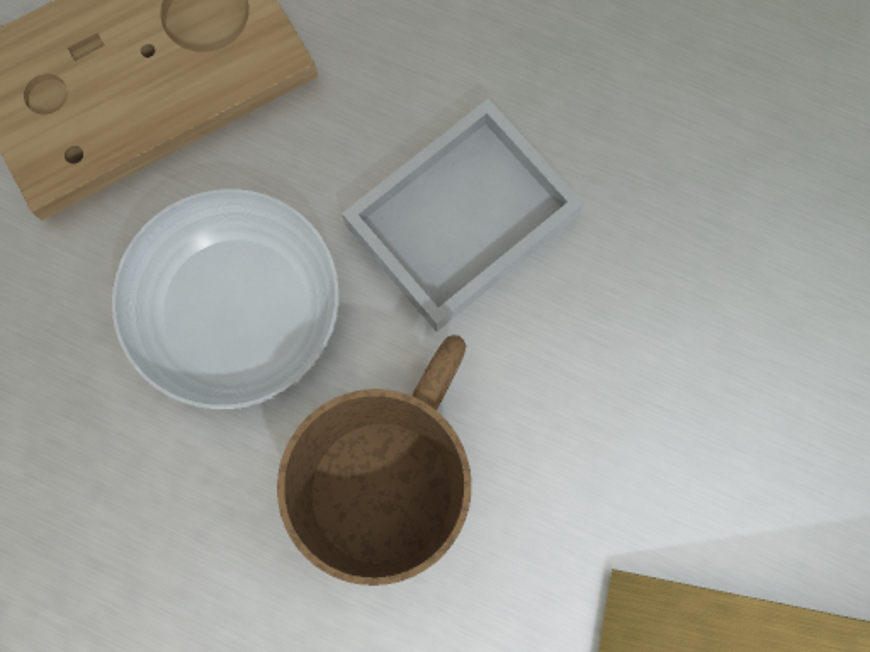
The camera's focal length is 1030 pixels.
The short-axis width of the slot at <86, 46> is 0.8 cm.
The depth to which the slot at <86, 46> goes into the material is 0.4 cm.
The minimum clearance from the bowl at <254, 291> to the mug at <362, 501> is 2.3 cm.
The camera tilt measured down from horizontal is 78°.
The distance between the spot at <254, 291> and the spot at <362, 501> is 10.8 cm.
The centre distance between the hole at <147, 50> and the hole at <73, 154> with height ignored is 6.1 cm.
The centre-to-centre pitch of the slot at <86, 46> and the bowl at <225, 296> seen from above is 14.5 cm.
